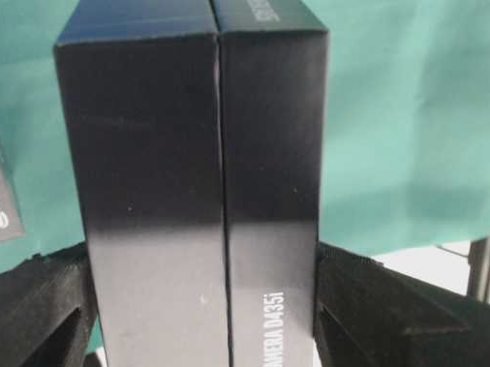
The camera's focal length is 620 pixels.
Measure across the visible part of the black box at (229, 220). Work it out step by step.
Actual size: about 4.9 cm
Edges: (84, 220), (317, 220)
Apparent size = 317 - 84 = 233 px
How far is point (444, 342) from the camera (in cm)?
9.2
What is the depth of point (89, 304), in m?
0.158
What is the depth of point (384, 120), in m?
0.513
